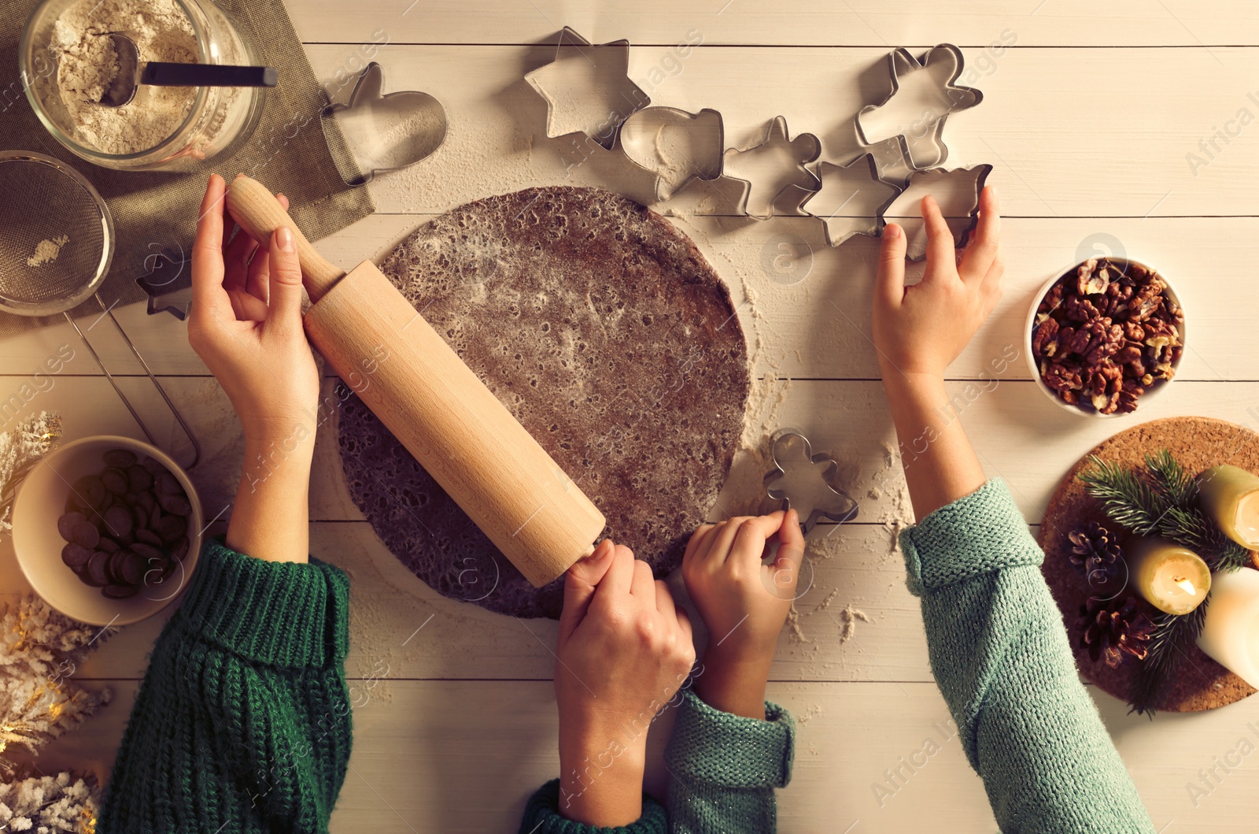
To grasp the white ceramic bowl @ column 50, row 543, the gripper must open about 11.8 centimeters.
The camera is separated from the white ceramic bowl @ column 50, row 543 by 53.5 centimeters.
